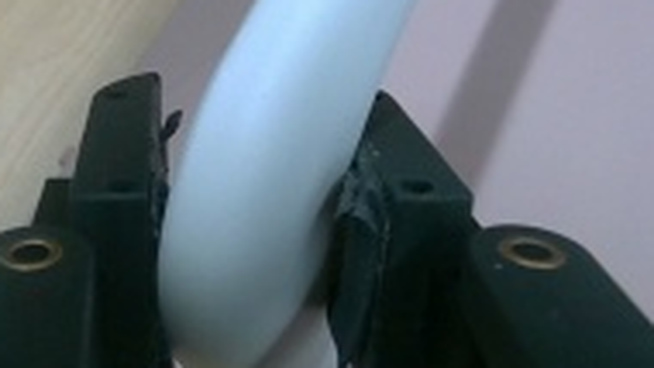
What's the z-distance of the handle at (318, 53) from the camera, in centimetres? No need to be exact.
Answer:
roughly 9 cm
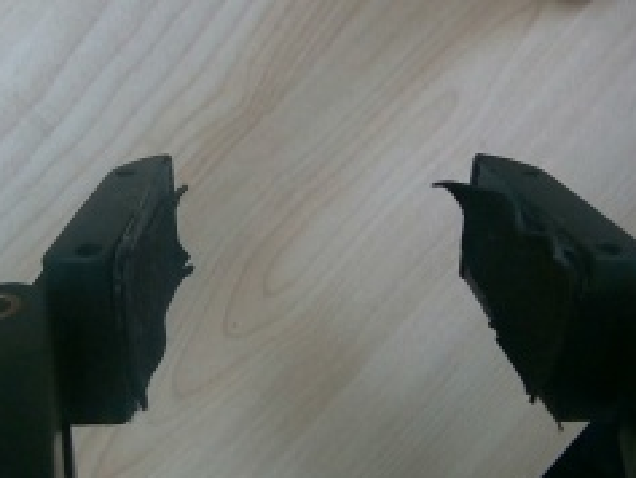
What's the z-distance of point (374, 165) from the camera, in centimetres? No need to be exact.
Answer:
roughly 22 cm
